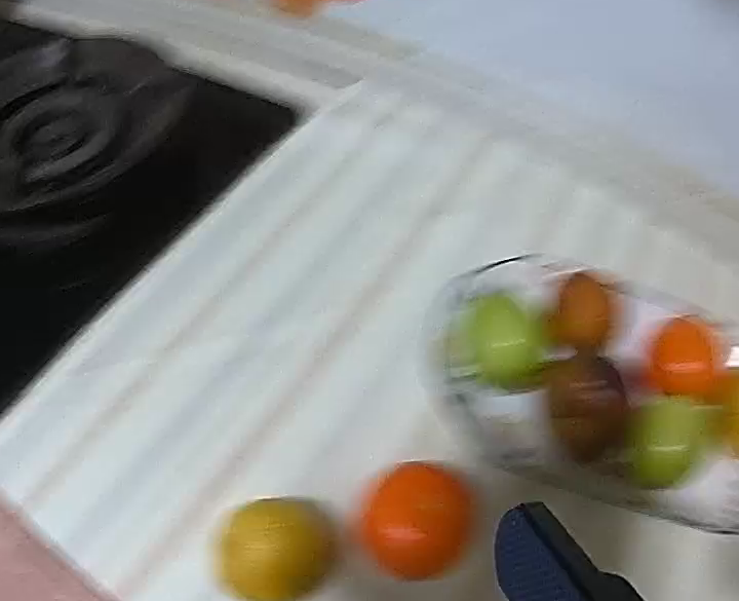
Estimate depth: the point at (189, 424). 37.5 centimetres from the camera.
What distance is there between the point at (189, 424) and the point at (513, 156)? Looks like 35.6 centimetres.
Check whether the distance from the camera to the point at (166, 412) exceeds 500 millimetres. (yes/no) No.
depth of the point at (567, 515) Somewhere near 35.9 centimetres.
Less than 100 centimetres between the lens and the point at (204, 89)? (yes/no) Yes.
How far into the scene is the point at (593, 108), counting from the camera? That's 48.9 centimetres.
